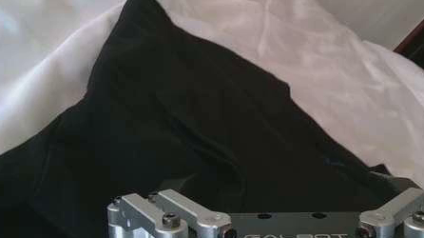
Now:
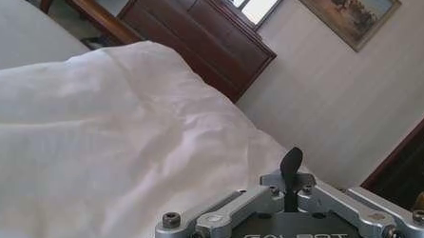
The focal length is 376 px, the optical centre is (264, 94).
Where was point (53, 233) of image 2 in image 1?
out of view
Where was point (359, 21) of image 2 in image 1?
out of view
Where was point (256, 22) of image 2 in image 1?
out of view
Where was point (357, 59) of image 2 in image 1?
out of view
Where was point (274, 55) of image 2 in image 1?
out of view
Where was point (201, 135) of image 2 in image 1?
out of view
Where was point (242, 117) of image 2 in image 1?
out of view
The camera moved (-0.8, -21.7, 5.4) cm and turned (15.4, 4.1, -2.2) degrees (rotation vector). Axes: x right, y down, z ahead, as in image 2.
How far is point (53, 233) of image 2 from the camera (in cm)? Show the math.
Same point in image 1: out of view, so can't triangulate
Estimated depth ≈ 38.5 cm
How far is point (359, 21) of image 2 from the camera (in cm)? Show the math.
Same point in image 1: out of view, so can't triangulate
Estimated depth ≈ 344.7 cm
